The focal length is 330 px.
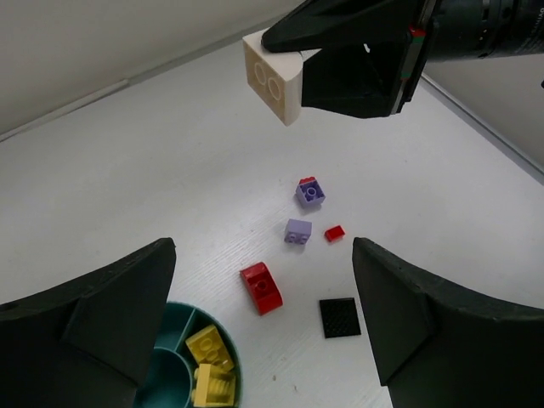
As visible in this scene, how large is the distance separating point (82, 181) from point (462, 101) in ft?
2.382

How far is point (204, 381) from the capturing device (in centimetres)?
27.0

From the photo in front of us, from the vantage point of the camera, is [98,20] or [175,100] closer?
[98,20]

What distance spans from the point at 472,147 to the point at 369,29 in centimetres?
52.7

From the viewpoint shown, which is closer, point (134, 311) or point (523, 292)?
point (134, 311)

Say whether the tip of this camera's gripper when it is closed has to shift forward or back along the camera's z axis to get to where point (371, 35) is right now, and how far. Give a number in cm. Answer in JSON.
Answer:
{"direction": "forward", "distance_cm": 3.0}

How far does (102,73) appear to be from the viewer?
526 mm

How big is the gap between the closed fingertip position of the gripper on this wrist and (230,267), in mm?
299

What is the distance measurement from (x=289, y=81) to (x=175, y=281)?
1.061 ft

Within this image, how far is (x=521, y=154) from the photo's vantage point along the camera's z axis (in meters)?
0.625

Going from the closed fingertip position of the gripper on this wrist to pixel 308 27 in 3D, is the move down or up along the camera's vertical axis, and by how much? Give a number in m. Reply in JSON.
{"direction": "up", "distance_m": 0.114}

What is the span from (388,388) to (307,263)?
35.4 centimetres

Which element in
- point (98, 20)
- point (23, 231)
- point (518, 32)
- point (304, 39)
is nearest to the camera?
point (304, 39)

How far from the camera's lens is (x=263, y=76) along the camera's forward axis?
0.187m

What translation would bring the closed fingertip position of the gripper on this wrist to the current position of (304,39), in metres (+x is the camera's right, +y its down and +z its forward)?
(0.022, -0.107, 0.028)

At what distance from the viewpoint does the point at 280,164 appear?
52.4 cm

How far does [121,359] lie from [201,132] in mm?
469

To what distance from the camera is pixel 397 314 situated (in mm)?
95

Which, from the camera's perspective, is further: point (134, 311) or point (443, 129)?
point (443, 129)

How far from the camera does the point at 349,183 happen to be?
1.728 feet

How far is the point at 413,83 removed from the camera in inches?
8.28

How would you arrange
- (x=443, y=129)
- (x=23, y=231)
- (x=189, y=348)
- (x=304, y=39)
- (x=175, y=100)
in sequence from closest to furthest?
1. (x=304, y=39)
2. (x=189, y=348)
3. (x=23, y=231)
4. (x=175, y=100)
5. (x=443, y=129)

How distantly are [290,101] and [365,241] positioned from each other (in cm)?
9.2

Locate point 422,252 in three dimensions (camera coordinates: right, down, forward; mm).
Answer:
(220, 64, 490)

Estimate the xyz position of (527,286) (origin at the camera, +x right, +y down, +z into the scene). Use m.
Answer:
(0.376, 0.116, 0.489)

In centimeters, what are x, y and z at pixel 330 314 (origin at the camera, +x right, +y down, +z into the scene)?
(7.2, 13.5, 42.6)

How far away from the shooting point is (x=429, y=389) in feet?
0.253
